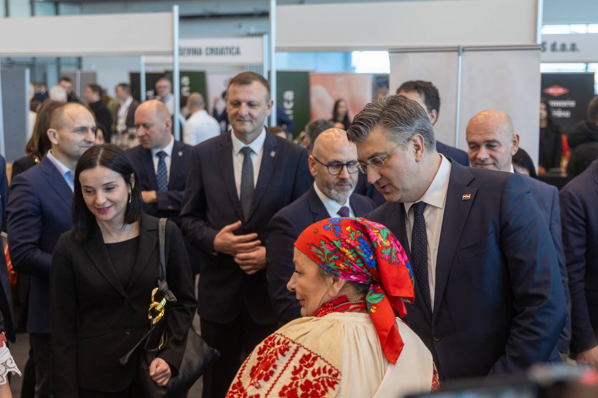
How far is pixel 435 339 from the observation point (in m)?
1.78

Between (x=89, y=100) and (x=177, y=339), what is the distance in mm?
8518

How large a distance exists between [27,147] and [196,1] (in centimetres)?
1749

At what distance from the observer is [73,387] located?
88.0 inches

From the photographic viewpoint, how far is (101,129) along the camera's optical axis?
521cm

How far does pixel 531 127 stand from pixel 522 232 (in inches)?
110

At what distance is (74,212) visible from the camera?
234 centimetres

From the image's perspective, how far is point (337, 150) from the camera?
8.13ft

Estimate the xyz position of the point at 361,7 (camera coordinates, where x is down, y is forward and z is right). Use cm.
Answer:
(-152, 446, 50)

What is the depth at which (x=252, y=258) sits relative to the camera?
2812mm

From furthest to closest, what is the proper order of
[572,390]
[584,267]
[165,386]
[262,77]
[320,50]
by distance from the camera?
1. [320,50]
2. [262,77]
3. [584,267]
4. [165,386]
5. [572,390]

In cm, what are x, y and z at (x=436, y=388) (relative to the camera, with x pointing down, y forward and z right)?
(50, 149, 36)

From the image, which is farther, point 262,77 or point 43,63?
point 43,63

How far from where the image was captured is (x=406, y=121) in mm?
1694

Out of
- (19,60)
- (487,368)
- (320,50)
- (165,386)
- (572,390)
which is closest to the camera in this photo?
(572,390)

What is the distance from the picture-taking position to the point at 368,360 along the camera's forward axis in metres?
1.38

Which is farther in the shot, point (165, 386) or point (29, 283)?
point (29, 283)

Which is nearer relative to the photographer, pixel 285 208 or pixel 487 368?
pixel 487 368

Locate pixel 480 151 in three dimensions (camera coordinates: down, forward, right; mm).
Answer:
(-235, 2791, 898)

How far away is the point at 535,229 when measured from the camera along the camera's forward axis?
169 cm

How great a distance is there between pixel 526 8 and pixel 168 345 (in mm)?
3489

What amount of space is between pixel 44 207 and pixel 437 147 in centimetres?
211

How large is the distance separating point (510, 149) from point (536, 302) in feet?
4.43
